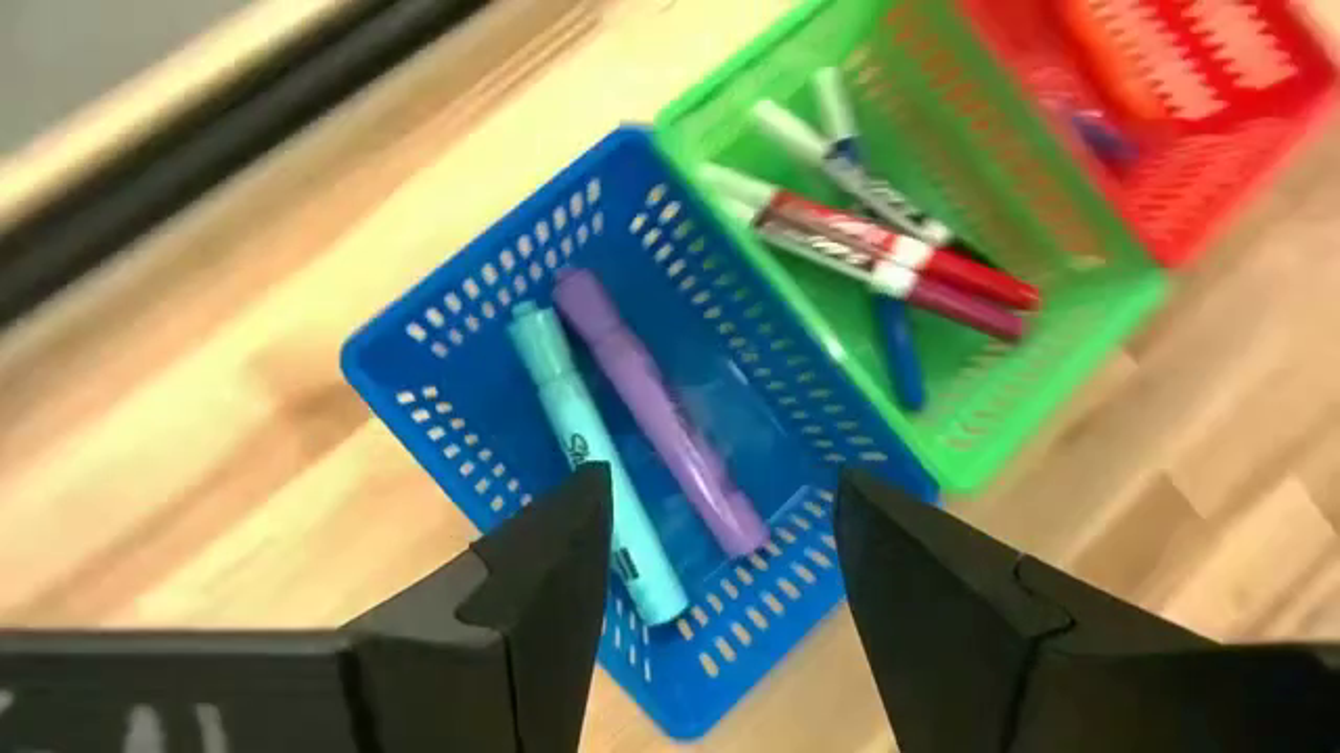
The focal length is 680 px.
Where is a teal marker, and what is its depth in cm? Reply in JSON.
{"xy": [585, 438], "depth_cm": 23.2}
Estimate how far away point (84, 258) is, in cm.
22.0
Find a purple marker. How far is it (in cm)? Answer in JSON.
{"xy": [660, 408], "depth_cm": 23.8}
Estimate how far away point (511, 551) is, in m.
0.073
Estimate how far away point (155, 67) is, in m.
0.232
